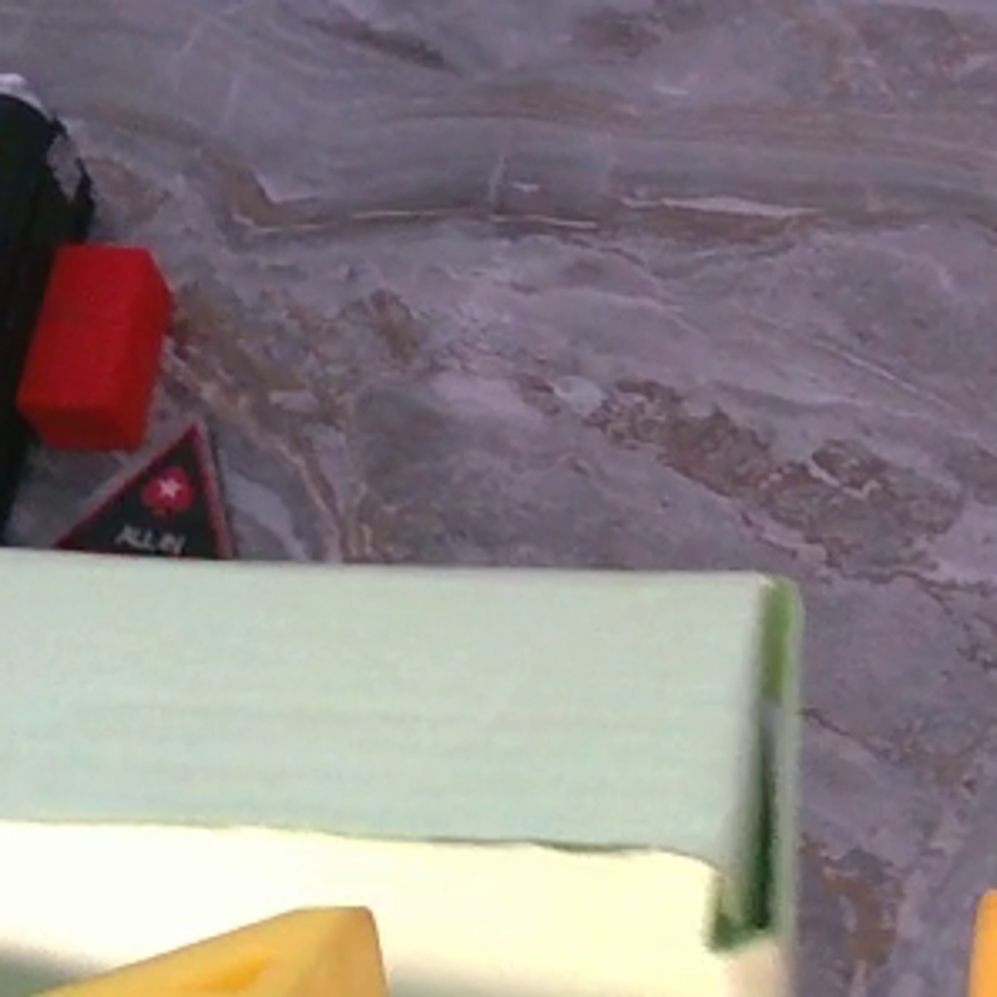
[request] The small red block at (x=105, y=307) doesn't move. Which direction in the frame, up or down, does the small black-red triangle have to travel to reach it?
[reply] up
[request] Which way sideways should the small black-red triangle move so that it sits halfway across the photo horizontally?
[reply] right
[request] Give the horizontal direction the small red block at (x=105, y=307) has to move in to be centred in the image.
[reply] right
